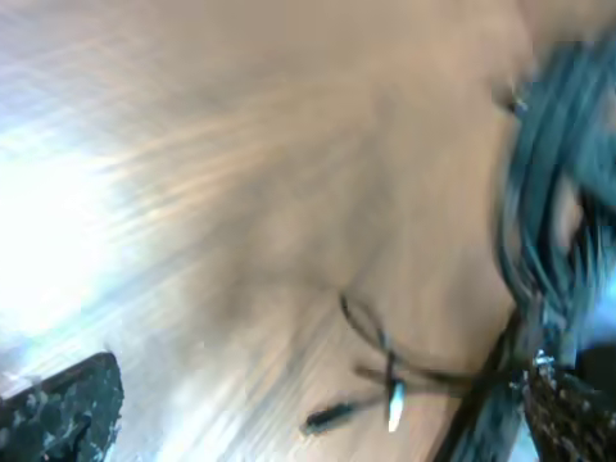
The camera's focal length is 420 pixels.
Looking through the camera, pixel <449, 54> is about 54.9 cm away.
Of the two, pixel <303, 352> and pixel <386, 132>, the farther is pixel <386, 132>.
The 3D distance between pixel <386, 132> and pixel <303, 352> comes to 24.1 cm.
In this image, the depth of pixel <467, 410> is roughly 43.3 cm.
Comparing how far pixel <182, 421> and pixel <571, 413> are from the camera, the nearer is pixel <571, 413>.
Measured in 3D, the distance from pixel <182, 421> to pixel <571, 413> is 23.6 cm.
As the crow flies, pixel <348, 211> to pixel <467, 410> is 25.3 cm.
The camera is separated from pixel <348, 211> by 37.9 cm.
